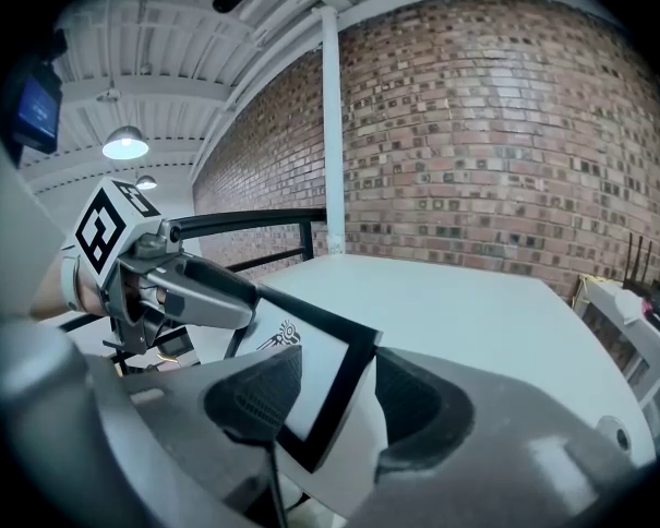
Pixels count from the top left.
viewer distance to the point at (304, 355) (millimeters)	107
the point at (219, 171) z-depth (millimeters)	1989
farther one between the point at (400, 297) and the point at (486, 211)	point at (486, 211)
